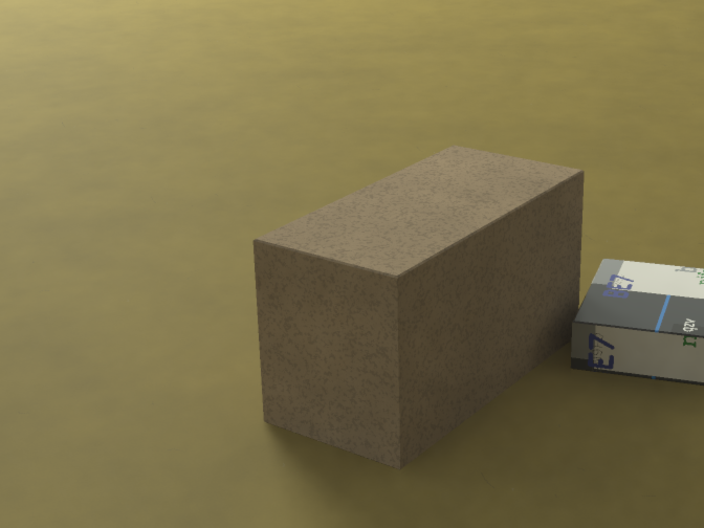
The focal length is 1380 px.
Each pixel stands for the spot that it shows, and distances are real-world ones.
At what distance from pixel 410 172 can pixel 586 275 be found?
0.537 feet

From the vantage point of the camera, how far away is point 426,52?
4.346ft

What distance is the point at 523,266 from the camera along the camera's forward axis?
66.9 cm

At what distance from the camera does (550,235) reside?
2.249 feet

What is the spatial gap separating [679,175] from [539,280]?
0.329m

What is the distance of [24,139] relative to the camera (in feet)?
3.593

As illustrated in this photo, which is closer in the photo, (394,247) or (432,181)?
(394,247)

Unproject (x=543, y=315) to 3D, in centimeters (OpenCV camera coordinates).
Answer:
(9.7, 2.6, 69.8)

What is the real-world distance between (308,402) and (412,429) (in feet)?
0.172

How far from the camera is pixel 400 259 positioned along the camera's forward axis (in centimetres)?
59.7

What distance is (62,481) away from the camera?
61.6 centimetres

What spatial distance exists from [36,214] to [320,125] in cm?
26.8

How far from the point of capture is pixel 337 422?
2.064 feet

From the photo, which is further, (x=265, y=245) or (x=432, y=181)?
(x=432, y=181)

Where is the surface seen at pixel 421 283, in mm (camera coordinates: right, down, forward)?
(30, 8, 596)

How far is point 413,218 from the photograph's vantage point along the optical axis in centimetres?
64.3

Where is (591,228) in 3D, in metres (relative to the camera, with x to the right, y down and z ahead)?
(0.154, -0.023, 0.883)

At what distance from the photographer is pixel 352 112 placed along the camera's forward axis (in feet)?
3.749

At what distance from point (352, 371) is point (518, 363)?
111mm

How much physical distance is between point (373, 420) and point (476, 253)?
9.0 cm
